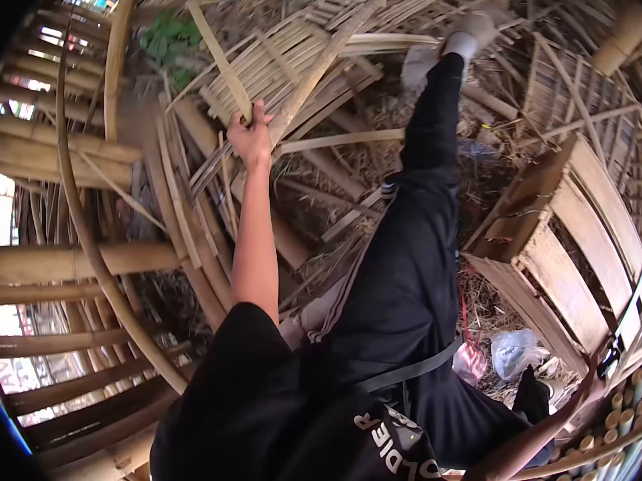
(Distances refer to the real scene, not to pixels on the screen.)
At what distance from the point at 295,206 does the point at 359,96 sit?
41.5 cm

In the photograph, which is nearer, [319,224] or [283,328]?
[283,328]

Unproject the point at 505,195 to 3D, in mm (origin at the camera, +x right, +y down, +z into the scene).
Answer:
(553, -136, 579)

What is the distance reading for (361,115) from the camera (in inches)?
27.34

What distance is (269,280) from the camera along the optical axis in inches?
15.14

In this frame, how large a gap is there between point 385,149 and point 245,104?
44.8 centimetres

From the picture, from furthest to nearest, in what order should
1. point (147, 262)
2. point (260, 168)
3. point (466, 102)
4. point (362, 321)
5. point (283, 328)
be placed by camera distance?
point (147, 262) > point (466, 102) > point (283, 328) > point (260, 168) > point (362, 321)

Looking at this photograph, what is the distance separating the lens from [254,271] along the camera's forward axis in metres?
0.372

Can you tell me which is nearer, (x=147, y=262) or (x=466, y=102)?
(x=466, y=102)

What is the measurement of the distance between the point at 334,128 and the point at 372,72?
9.21 inches

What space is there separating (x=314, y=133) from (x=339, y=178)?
183 mm

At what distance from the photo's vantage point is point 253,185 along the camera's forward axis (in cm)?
39.2

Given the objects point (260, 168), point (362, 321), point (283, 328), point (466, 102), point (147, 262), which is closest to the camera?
point (362, 321)

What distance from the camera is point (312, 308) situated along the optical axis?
0.506 meters

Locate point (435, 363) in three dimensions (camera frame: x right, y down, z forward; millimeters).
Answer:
(182, 203, 334)

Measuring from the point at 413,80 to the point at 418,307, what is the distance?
609 mm

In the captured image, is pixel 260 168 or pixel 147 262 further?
pixel 147 262

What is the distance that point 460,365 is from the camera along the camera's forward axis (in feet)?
1.432

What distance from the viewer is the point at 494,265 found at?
1.398ft

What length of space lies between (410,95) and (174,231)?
0.892 meters

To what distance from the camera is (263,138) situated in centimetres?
38.8

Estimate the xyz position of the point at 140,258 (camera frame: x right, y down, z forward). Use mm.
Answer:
(-823, 83, 894)

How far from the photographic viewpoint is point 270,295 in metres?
0.378
